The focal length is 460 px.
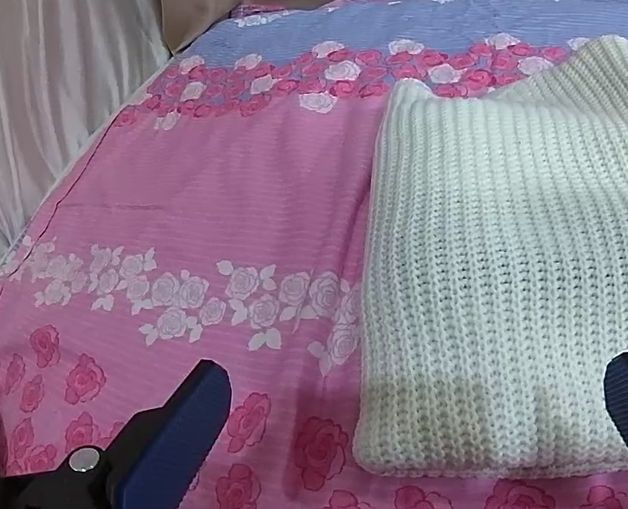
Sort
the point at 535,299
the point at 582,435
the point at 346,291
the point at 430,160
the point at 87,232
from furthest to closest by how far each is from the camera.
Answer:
the point at 87,232, the point at 346,291, the point at 430,160, the point at 535,299, the point at 582,435

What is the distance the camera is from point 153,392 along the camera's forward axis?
266mm

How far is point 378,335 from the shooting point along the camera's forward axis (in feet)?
0.62

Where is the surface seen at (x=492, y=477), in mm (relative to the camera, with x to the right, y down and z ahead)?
(76, 104, 182)

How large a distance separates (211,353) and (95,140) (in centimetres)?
35.8

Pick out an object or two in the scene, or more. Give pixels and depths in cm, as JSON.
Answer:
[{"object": "pink rose-printed bedsheet", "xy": [281, 187], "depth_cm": 34.4}, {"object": "folded white knitted sweater", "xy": [573, 248], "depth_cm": 17.0}]

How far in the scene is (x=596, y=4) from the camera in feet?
1.37

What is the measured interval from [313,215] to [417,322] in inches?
6.00

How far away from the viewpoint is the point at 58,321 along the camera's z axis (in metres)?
0.33

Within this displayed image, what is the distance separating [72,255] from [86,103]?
227 millimetres

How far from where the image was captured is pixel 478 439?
0.503 ft

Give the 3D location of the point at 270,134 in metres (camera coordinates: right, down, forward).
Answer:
(-0.040, -0.103, 0.393)

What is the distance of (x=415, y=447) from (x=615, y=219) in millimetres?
129

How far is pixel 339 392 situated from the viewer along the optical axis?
9.15 inches

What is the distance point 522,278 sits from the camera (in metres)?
0.17

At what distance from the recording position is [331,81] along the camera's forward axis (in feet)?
1.39

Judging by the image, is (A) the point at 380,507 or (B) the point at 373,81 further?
(B) the point at 373,81

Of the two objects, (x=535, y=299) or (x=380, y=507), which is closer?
(x=535, y=299)
